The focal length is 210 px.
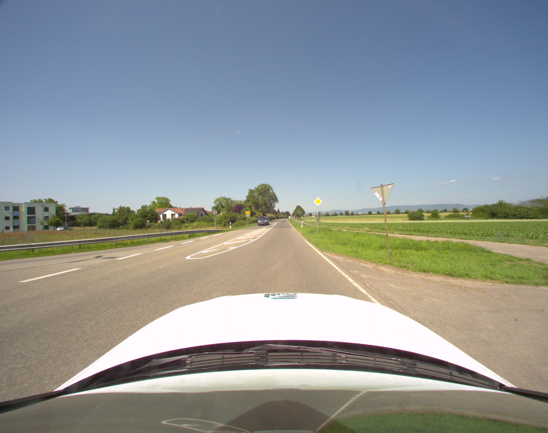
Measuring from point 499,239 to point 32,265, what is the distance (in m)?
25.3

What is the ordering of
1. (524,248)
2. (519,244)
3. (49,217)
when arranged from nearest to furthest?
(524,248) → (519,244) → (49,217)

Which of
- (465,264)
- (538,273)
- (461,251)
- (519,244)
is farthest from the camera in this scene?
(519,244)

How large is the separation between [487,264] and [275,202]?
7359 cm

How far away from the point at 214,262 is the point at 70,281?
3.83 metres

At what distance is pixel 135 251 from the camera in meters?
11.5

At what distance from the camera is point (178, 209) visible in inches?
2884

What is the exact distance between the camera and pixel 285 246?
10.8m

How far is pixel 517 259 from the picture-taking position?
25.5 feet

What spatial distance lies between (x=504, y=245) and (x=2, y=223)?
335ft

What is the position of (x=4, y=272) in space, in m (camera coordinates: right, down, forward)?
(-9.58, 1.99, 7.20)

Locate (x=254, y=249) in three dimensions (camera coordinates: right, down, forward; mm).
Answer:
(-1100, 1601, 9670)

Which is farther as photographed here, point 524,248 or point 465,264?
point 524,248

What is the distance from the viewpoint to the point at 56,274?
646 centimetres

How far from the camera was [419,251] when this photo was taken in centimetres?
1008

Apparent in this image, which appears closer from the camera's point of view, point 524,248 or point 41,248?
point 524,248

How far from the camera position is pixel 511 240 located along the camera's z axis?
12994mm

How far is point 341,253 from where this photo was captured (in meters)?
8.08

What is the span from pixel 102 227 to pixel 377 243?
73.0m

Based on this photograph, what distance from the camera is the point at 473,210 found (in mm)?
68627

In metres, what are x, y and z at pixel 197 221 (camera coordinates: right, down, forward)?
(-22.52, 1.84, 57.53)

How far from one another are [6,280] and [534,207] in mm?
93347

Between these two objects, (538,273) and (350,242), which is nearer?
(538,273)
